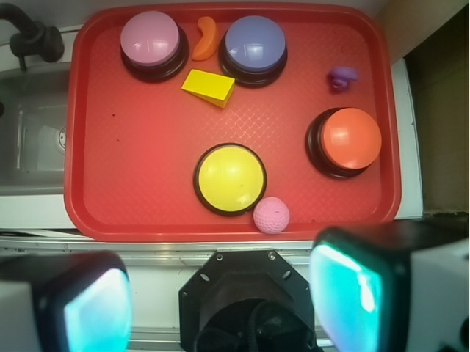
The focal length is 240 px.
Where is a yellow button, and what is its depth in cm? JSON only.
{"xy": [230, 178], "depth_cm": 26.4}
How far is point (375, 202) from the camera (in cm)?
29.5
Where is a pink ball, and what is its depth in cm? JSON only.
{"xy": [271, 215], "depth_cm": 26.8}
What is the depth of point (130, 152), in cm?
29.8
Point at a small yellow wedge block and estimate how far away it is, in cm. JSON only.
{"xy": [209, 86], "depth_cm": 28.4}
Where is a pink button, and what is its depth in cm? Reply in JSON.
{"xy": [150, 41], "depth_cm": 27.2}
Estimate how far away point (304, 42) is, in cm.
30.8
